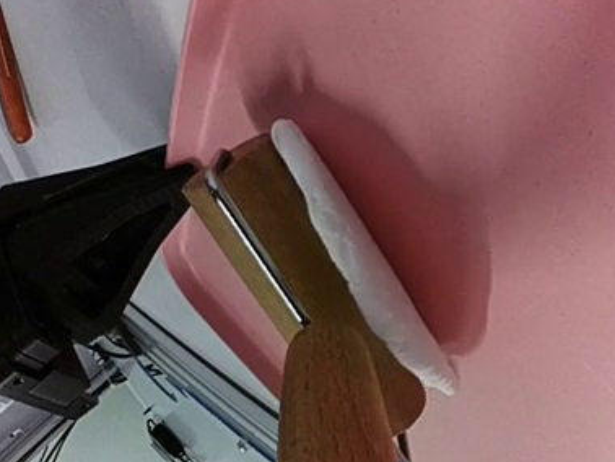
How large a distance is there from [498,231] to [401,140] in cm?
3.2

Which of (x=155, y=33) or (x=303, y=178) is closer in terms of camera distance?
(x=303, y=178)

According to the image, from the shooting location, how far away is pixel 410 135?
0.13 m

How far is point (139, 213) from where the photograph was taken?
0.730ft

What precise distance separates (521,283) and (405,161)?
42 millimetres

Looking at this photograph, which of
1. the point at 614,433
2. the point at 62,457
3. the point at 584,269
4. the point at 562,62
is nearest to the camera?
the point at 562,62

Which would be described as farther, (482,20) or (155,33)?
(155,33)

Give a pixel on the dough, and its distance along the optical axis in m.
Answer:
(358, 267), 0.142 m

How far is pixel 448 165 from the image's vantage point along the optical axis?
0.13 meters

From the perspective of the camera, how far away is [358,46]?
127 mm

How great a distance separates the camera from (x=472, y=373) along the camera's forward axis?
0.17m

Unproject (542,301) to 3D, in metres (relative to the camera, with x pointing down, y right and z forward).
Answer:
(0.017, 0.058, 0.129)

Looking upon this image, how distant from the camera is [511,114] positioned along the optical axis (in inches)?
4.21

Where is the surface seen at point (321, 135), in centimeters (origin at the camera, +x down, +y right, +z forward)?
(-2.7, 0.4, 15.6)

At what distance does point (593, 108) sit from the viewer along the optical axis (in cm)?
9.2

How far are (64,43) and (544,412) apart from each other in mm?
280

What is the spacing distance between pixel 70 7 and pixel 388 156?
0.619ft

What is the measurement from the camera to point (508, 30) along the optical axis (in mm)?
97
